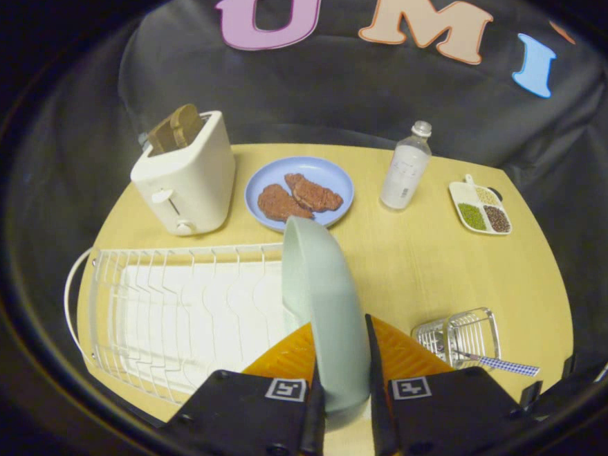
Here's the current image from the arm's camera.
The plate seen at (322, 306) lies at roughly 8.7cm from the camera.
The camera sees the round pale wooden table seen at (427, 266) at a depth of 34.0cm.
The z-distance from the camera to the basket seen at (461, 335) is 25.6cm.
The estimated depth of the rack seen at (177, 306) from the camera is 29.2cm.
